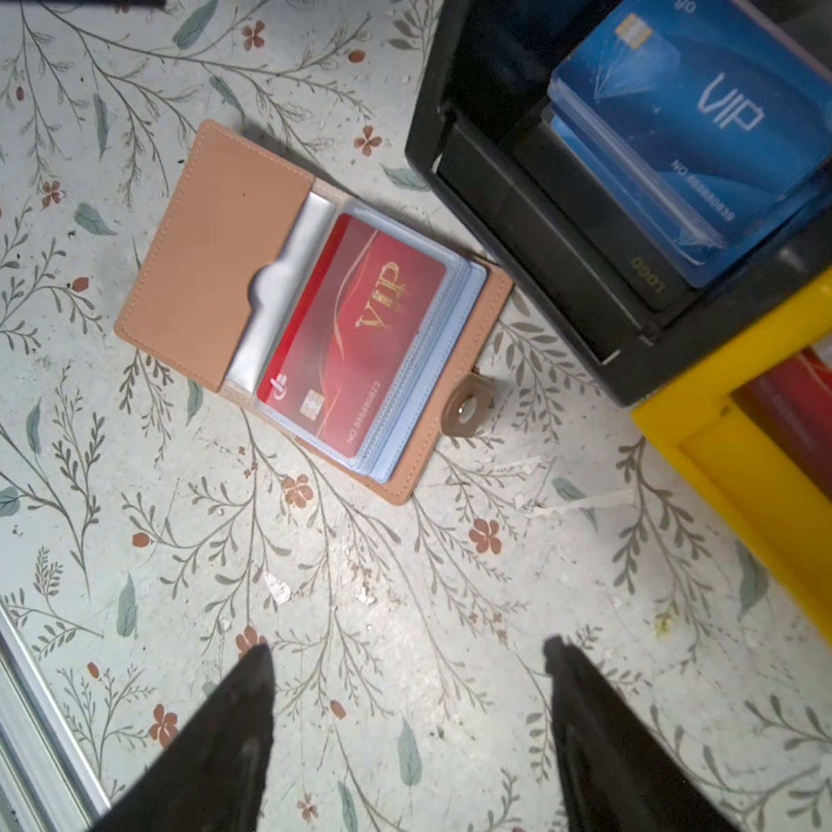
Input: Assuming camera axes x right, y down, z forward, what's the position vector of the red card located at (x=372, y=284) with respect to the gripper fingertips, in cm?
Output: (-2.1, -10.1, 10.7)
